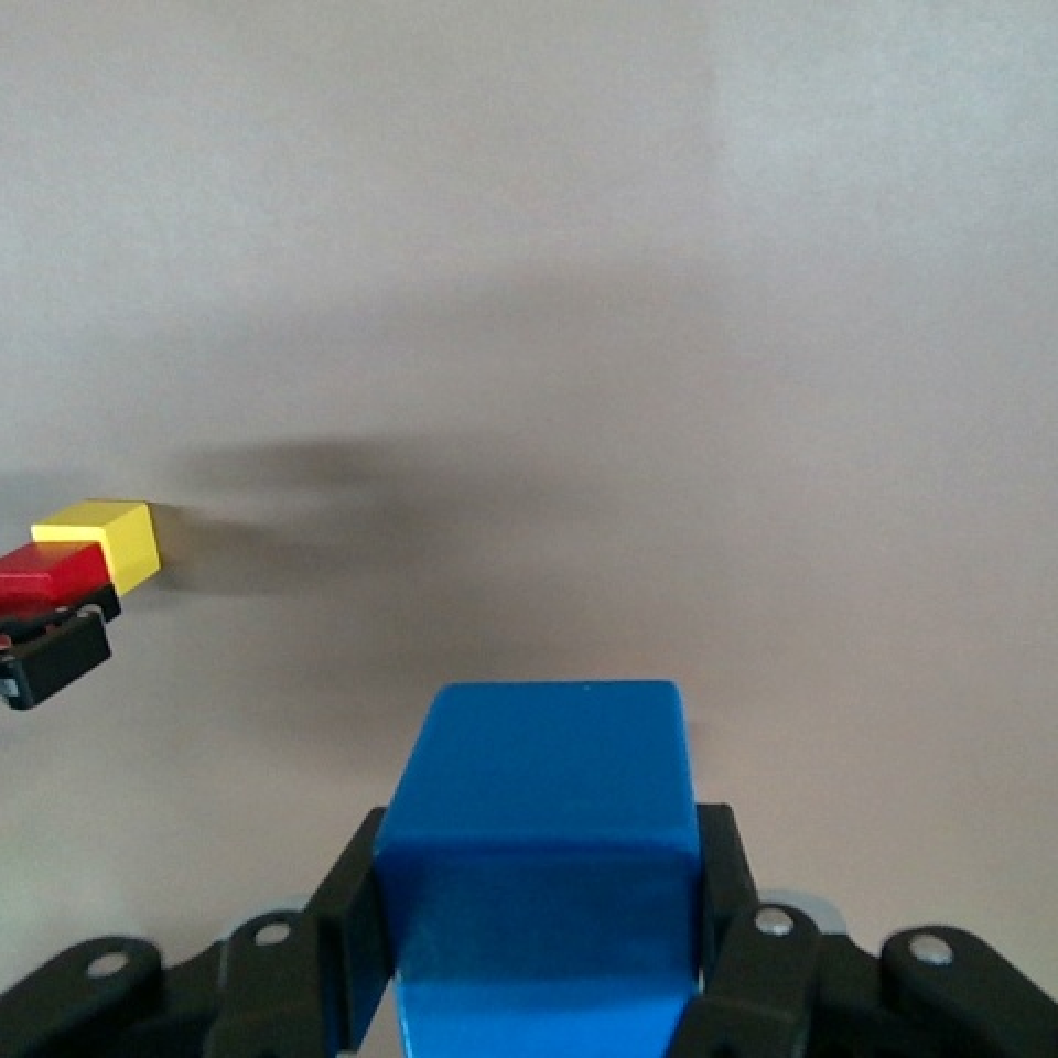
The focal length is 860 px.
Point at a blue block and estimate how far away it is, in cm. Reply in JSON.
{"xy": [538, 858], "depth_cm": 12.9}
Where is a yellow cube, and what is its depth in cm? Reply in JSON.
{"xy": [111, 523], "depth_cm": 53.4}
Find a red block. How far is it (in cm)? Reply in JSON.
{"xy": [38, 578], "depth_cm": 48.1}
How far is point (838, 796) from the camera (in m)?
0.597
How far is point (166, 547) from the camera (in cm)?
58.2
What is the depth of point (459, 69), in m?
0.456
